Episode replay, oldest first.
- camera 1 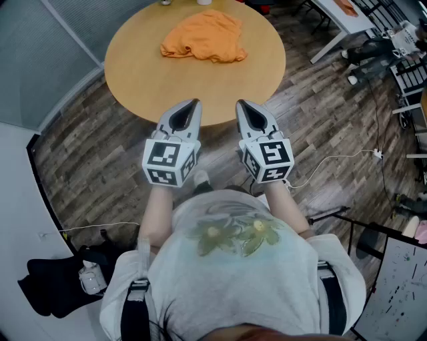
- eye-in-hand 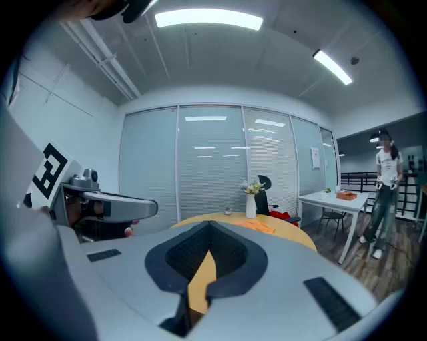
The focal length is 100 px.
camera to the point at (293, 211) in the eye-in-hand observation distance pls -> about 5.1 ft
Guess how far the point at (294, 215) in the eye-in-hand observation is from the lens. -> about 5.1 ft
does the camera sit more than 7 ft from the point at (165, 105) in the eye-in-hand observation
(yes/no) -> no
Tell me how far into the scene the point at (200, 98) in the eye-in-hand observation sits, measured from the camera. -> about 5.0 ft
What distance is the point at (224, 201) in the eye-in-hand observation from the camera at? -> about 4.9 ft
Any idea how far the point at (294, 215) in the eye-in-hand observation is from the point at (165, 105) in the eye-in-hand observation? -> about 10.2 ft
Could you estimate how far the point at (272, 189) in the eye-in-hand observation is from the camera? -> about 5.1 ft
